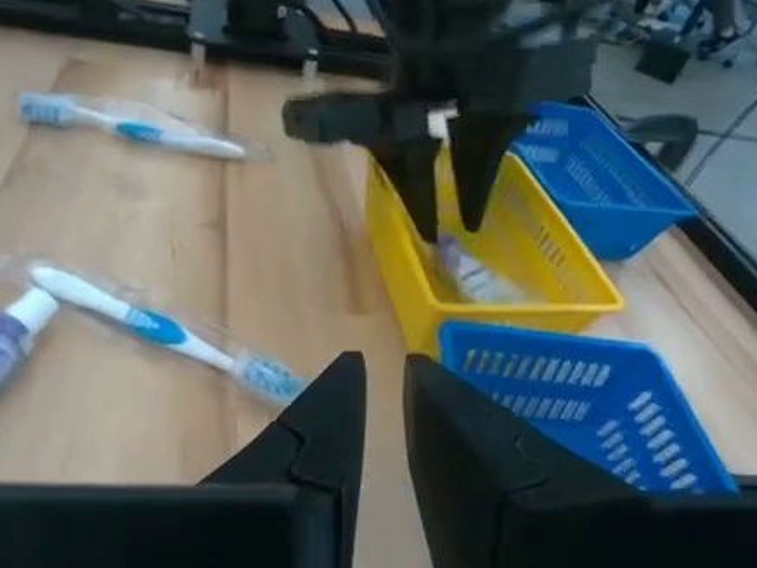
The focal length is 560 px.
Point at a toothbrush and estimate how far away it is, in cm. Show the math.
Position in the image: (56, 109)
Edges: (19, 102), (242, 145)
Size in pixels = √((242 - 19)² + (145 - 102)²) = 227 px
Real size ≈ 15.8 cm
Distance from the camera = focal length · real size / size in pixels = 560 · 15.8 / 227 = 39.0 cm
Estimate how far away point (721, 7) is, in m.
3.810
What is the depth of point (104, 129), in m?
0.410
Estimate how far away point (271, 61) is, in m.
0.540
